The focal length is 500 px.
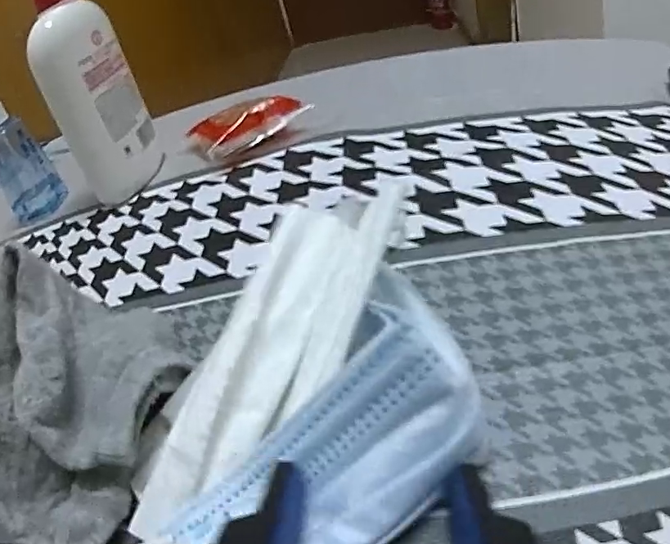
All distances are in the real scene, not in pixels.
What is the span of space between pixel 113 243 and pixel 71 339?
148 millimetres

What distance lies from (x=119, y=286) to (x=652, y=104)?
0.340m

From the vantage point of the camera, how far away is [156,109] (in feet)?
4.883

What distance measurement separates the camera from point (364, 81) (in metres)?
0.377

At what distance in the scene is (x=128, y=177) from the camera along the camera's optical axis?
1.042 feet

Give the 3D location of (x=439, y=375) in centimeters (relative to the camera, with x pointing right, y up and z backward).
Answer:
(2.3, -2.3, -10.8)

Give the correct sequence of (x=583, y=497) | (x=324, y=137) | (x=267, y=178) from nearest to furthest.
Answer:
(x=583, y=497), (x=267, y=178), (x=324, y=137)

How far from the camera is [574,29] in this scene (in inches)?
46.59

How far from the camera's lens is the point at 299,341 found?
13.7 centimetres

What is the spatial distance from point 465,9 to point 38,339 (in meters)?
3.193

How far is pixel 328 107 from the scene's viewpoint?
349 millimetres

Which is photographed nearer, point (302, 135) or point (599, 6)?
point (302, 135)

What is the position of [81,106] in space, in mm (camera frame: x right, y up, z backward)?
(-161, 109, -278)

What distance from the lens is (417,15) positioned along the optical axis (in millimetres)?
3364

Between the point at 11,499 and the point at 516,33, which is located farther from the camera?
the point at 516,33

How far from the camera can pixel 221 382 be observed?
0.448 feet

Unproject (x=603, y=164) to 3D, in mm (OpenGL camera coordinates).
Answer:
(134, 59, -225)

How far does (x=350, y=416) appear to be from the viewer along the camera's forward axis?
110 mm

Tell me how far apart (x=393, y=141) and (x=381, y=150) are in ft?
0.041

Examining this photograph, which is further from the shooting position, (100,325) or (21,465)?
(100,325)

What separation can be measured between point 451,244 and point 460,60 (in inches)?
9.52

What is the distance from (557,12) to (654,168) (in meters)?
1.395

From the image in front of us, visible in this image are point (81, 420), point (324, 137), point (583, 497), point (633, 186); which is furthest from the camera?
point (324, 137)
